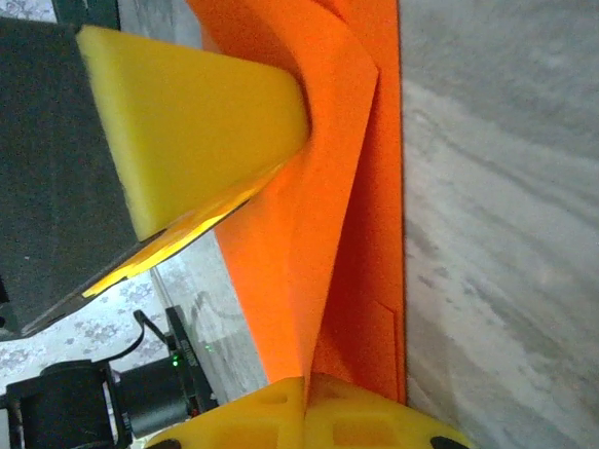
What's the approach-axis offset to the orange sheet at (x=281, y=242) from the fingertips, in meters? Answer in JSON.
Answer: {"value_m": 0.025}
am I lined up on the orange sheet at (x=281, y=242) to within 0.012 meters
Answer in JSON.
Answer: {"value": false}
